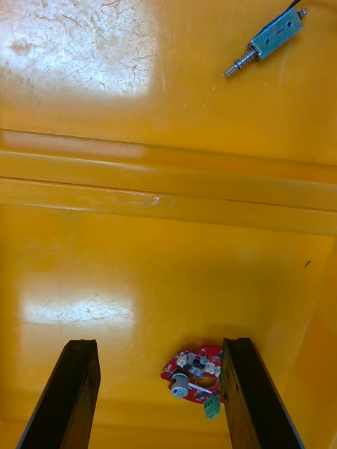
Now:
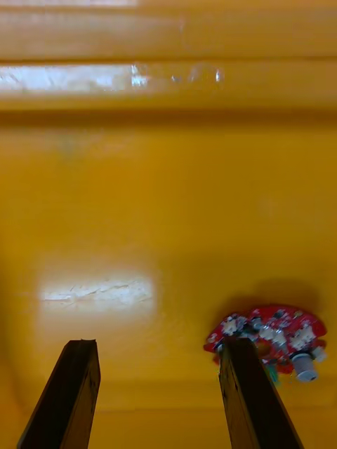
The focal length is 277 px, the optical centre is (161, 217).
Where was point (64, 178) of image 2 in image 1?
[65, 233]
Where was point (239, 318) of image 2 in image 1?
[189, 354]
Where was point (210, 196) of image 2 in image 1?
[175, 258]
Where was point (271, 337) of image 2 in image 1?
[214, 372]
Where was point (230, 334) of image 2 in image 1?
[181, 366]
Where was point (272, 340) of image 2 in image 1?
[215, 375]
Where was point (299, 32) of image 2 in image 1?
[223, 185]
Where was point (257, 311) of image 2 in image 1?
[204, 349]
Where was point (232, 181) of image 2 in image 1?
[192, 249]
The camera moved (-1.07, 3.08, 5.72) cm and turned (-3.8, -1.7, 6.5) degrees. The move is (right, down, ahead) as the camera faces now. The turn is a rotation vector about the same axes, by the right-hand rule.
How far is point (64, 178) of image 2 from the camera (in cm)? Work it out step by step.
Same point in image 1: (65, 233)
Lens distortion: small
With the camera's turn undone = (65, 233) rotated by (3.8, 1.7, -6.5) degrees = (76, 225)
Parallax in y = 225 - 178 = 47 px
Pixels from centre = 225 - 217 = 8 px
Depth = (focal length * move down - pixels from centre * move ahead) / parallax = (277 * 3.08 - 8 * 5.72) / 47 = (853.16 - 45.76) / 47 = 807.4 / 47 = 17.2 cm
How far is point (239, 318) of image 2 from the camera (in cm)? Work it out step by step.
Same point in image 1: (189, 354)
Lens distortion: small
With the camera's turn undone = (189, 354) rotated by (3.8, 1.7, -6.5) degrees = (210, 328)
Parallax in x = 210 - 239 = -29 px
Pixels from centre = 210 - 161 = 49 px
Depth = (focal length * move right - pixels from centre * move ahead) / parallax = (277 * (-1.07) - 49 * 5.72) / (-29) = (-296.39 - 280.28) / (-29) = -576.67 / (-29) = 19.9 cm
